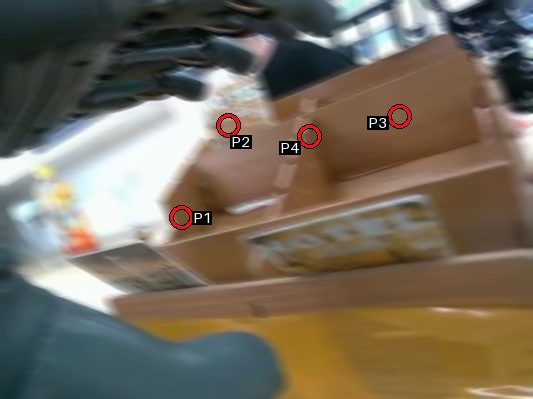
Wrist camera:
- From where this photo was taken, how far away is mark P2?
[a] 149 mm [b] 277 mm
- b
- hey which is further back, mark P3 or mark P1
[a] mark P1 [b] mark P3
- a
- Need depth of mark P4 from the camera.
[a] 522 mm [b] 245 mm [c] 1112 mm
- b
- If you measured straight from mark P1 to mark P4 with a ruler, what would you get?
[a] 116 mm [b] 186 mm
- a
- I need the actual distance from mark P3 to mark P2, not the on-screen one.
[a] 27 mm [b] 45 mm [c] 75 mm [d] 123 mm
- d
